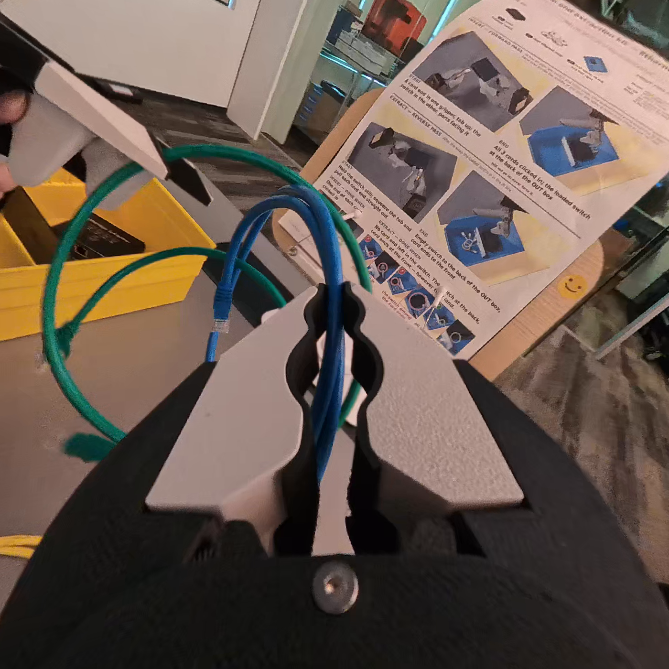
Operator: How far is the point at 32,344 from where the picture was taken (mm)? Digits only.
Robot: 389
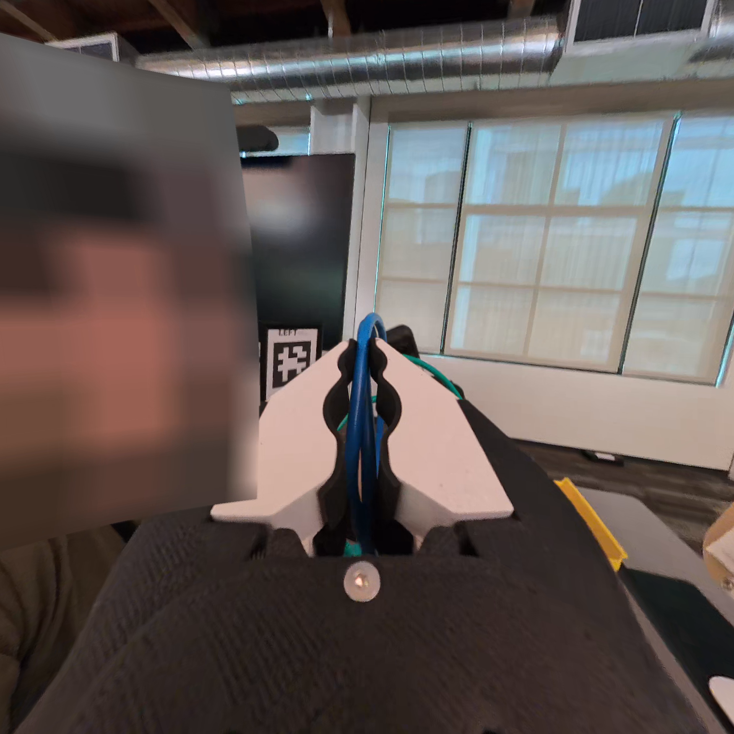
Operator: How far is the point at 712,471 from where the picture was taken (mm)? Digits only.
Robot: 2687
